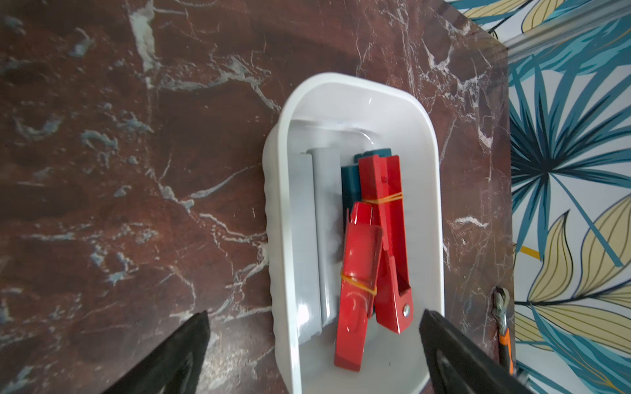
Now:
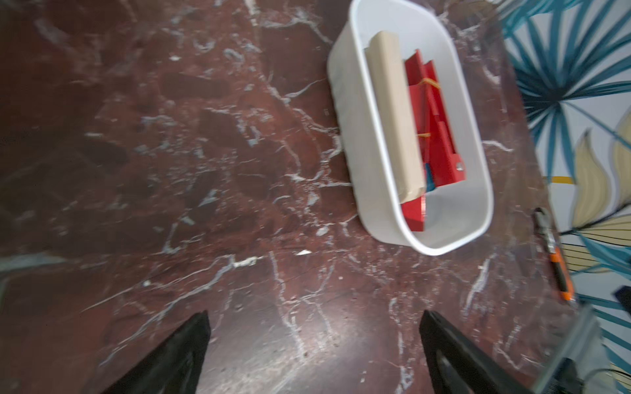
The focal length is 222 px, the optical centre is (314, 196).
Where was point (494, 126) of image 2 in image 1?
[474, 200]
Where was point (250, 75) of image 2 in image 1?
[128, 171]
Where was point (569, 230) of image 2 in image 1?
[525, 301]
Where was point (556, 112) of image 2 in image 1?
[542, 181]
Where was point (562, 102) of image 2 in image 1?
[550, 175]
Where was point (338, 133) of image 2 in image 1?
[265, 241]
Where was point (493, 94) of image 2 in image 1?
[481, 160]
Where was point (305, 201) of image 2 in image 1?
hidden
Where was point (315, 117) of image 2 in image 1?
[232, 223]
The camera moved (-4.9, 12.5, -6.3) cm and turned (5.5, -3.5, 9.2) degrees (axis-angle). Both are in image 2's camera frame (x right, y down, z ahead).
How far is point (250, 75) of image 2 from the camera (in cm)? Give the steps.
Same point in image 1: (128, 171)
Lens distortion: small, but non-square pixels can throw off triangulation
Depth by eye ~ 21.0 cm
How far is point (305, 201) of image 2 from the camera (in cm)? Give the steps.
Same point in image 1: hidden, so can't triangulate
Depth by eye ~ 21.7 cm
